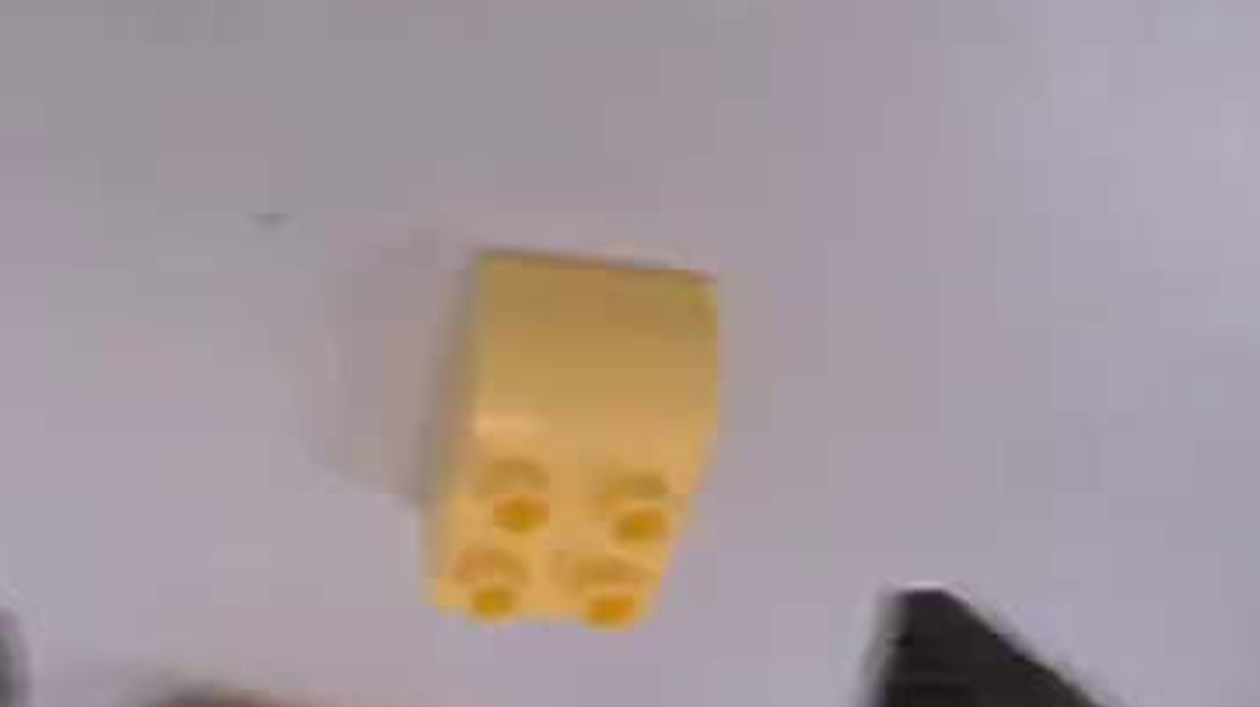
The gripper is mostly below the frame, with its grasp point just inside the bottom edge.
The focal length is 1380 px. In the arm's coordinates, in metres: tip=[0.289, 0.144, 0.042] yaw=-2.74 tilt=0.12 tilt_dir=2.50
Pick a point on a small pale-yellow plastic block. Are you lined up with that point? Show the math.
Small pale-yellow plastic block: pixel (579, 439)
Where the gripper would land: (409, 108)
Gap right in the picture ≈ 0.020 m
Gap up in the picture ≈ -0.038 m
Picture right, in the arm's axes = (cos(yaw), sin(yaw)) = (cos(-2.74), sin(-2.74)) = (-0.920, -0.391)
Picture up, in the arm's axes = (-sin(yaw), cos(yaw)) = (0.391, -0.920)
Move = gap right × picture right + gap up × picture up = 0.020 × (-0.920, -0.391) + (-0.038) × (0.391, -0.920) = (-0.033, 0.027) m
Target = tip + move = (0.289, 0.144) + (-0.033, 0.027) = (0.256, 0.171) m
Length of the move = √((-0.033)² + 0.027²) = 0.043 m
Lined up (within 0.02 m)? 0.043 ≥ 0.02, so no
